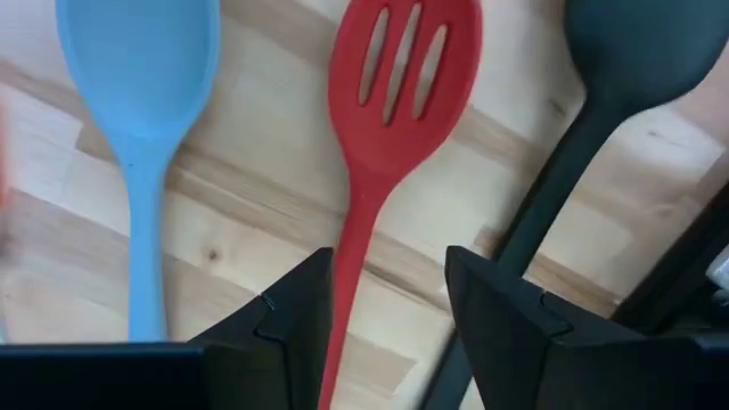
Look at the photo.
To center the gripper on the black spoon @ (621, 80), go left or right? Reply in plain English. Should be right.
How far are the tips of the gripper jaws from the red slotted spatula @ (393, 104)? Reply in plain English. 0.082 metres in a straight line.
Tell me the sideways offset of the blue-grey spoon @ (138, 126) relative to the end effector. Reply in plain English. 0.099 metres left, more or less.
Forward distance along the approach axis, fingertips to the blue-grey spoon @ (138, 126)? Reply in plain English. About 0.050 metres, forward only.
Which way, up or down in the wrist camera picture, should the jaws move so they point straight at the blue-grey spoon @ (138, 126)? Reply in plain English. The gripper should go up.
Is the black spoon @ (621, 80) beyond where the jaws end up after a 0.03 metres advance along their pointing direction? Yes or no? Yes.
